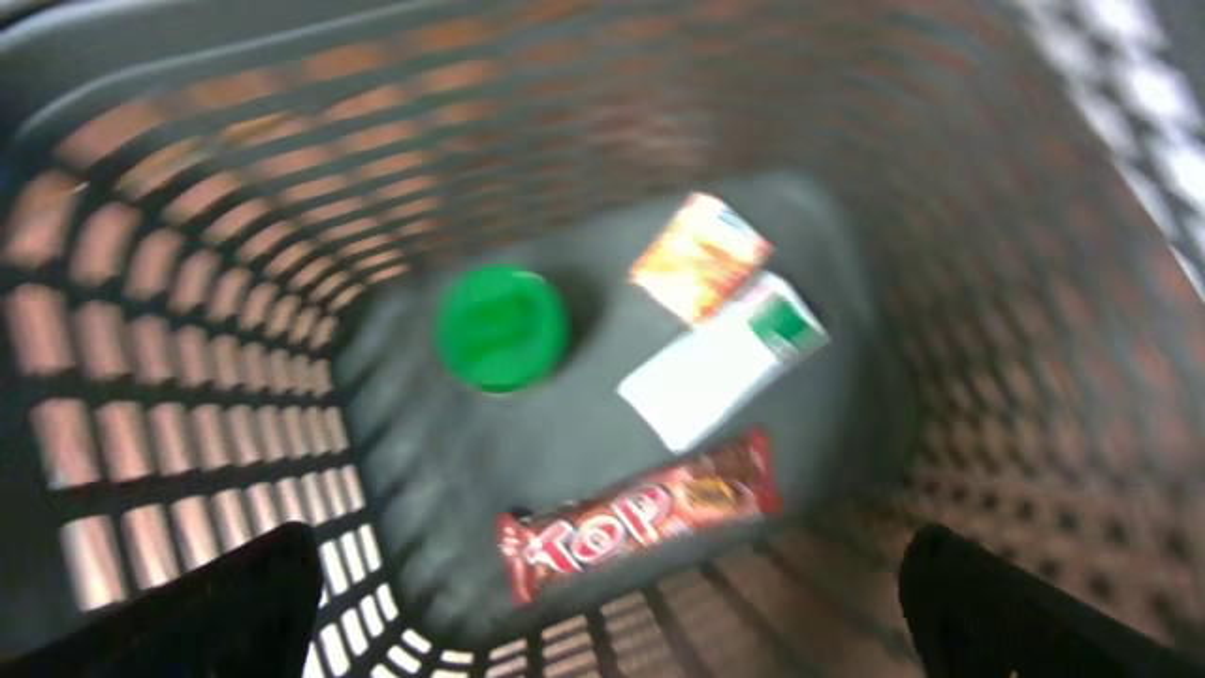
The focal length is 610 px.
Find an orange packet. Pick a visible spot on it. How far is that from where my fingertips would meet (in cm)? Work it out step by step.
Where the fingertips would meet: pixel (601, 555), depth ≈ 9.5 cm
Orange packet: pixel (708, 251), depth ≈ 38.9 cm
Forward = object depth - fingertip depth = 38.9 - 9.5 = 29.4 cm
Right of the fingertips ≈ 6.5 cm
Down from the fingertips ≈ -8.9 cm
Straight-line distance = √(forward² + right² + down²) = √(29.4² + 6.5² + (-8.9)²) = 31.4 cm
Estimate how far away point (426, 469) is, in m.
0.382
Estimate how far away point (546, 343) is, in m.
0.315
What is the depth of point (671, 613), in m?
0.329
